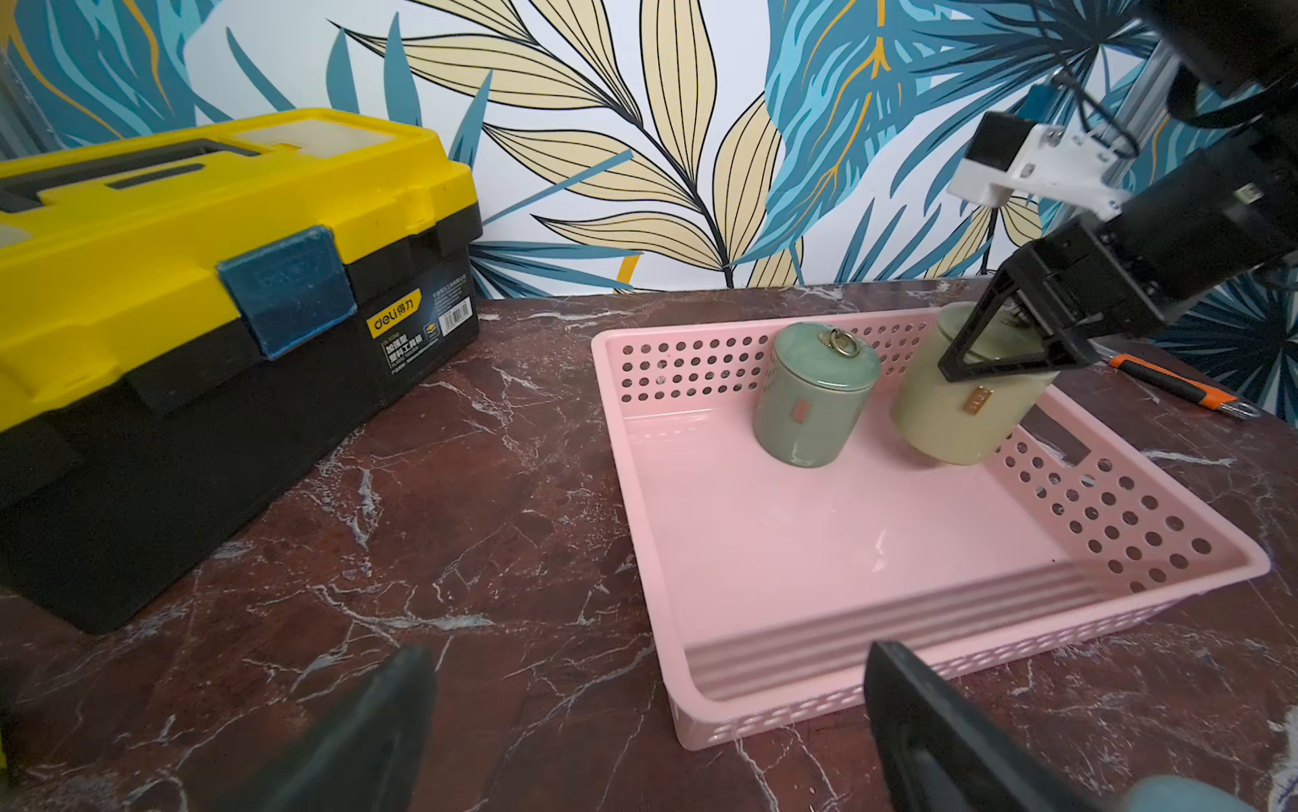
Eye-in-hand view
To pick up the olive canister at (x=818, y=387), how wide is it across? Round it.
3 inches.
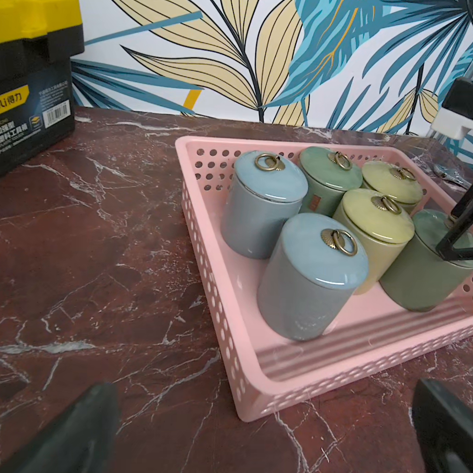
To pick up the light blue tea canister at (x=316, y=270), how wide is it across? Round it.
3 inches.
